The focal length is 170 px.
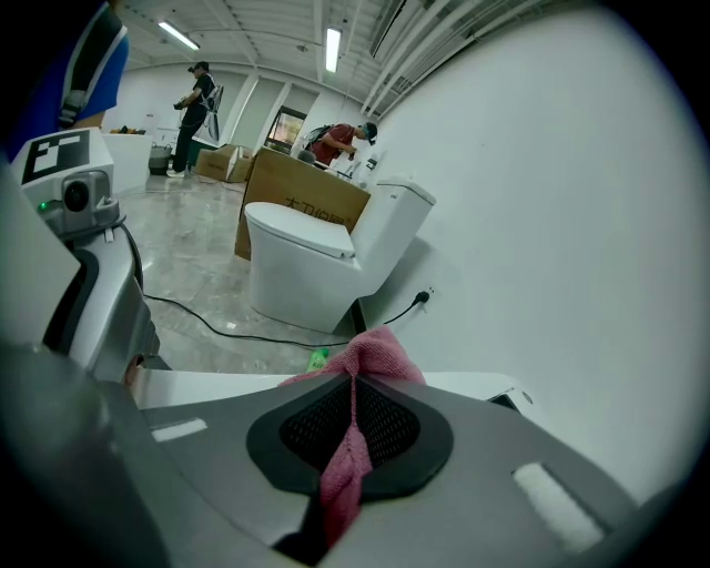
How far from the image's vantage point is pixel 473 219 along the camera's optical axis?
0.455 metres

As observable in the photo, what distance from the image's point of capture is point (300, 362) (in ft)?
2.027

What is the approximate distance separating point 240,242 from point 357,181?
2.603 feet

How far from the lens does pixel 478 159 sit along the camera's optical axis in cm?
46.7

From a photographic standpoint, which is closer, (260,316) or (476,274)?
(476,274)

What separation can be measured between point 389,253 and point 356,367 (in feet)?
1.679

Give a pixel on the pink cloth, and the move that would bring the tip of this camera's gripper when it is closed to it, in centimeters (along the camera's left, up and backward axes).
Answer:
(372, 355), offset (-2.0, 0.8, -0.1)

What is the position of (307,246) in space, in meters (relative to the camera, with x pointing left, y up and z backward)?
(0.146, 0.134, -0.520)

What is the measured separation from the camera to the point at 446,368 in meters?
0.408

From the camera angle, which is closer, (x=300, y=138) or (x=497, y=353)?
(x=497, y=353)

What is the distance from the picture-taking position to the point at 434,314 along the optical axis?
50.4cm

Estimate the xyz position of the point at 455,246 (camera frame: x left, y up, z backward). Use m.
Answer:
(-0.339, 0.138, -0.497)

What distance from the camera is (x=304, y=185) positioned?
2.538 ft

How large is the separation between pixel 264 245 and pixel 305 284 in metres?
0.199

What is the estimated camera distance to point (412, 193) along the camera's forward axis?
0.465 meters

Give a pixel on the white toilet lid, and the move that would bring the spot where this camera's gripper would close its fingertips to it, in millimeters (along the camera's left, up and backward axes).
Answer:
[300,227], offset (184, 270, -459)

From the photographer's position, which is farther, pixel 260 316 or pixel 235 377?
pixel 260 316

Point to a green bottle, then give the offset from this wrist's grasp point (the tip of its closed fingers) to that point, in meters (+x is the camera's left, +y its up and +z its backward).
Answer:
[320,357], offset (0.127, -0.228, -0.536)

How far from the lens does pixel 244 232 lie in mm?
843

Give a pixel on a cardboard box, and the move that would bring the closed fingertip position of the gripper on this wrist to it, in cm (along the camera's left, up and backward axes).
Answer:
(304, 200), offset (25.5, 52.7, -71.2)

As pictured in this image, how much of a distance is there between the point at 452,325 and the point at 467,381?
327 mm
